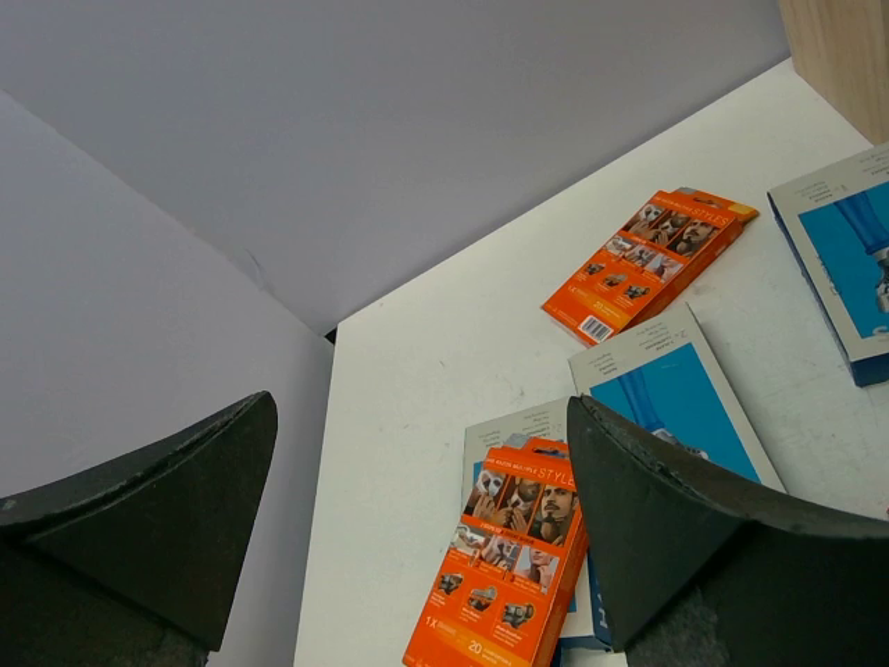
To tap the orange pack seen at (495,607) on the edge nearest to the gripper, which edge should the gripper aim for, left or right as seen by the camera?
left
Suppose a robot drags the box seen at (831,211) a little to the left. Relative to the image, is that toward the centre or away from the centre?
toward the centre
